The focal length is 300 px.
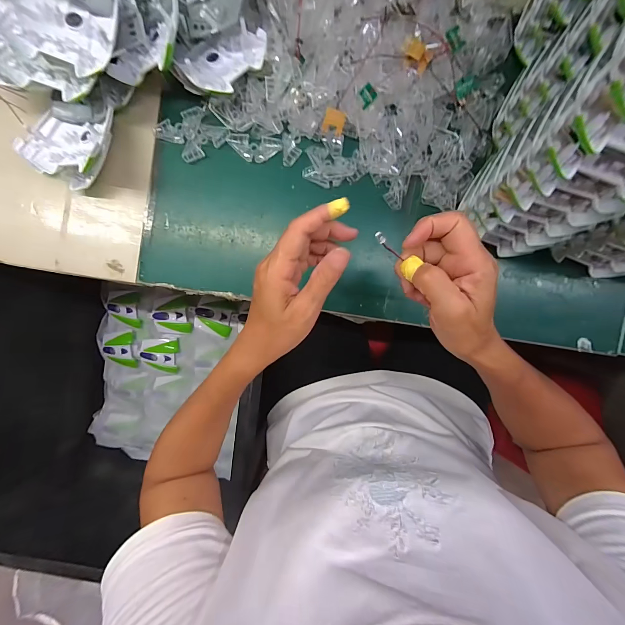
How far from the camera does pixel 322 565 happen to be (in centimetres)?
22.6

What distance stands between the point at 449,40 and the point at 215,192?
32.8 centimetres

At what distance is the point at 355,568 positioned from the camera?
22.2 cm

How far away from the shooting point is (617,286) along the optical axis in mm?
399

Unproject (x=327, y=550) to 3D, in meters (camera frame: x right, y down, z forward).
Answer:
(0.011, 0.185, 0.236)

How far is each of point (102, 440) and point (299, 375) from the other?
56.2cm

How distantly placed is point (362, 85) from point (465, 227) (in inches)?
9.74

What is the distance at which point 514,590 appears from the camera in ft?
0.64

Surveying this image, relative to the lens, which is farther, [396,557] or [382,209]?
[382,209]

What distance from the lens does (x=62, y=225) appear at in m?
0.41

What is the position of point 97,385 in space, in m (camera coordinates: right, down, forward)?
(-0.552, 0.188, 0.779)

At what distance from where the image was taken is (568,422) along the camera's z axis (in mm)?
309

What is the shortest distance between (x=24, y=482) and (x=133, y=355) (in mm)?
294

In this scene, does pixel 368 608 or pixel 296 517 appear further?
pixel 296 517

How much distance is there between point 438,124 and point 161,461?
50.1 cm

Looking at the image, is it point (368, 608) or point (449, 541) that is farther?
point (449, 541)

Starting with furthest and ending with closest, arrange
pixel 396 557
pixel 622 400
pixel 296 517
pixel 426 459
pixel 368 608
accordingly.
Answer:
pixel 622 400, pixel 426 459, pixel 296 517, pixel 396 557, pixel 368 608

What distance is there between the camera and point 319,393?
50.0 centimetres

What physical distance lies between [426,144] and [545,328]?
0.930 ft

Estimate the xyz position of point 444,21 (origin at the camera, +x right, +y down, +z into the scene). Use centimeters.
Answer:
(15.7, -34.6, 36.1)

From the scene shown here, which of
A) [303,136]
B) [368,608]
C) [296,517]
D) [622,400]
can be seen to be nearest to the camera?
[368,608]

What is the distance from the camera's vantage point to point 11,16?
0.29m

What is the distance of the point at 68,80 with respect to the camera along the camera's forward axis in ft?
1.11
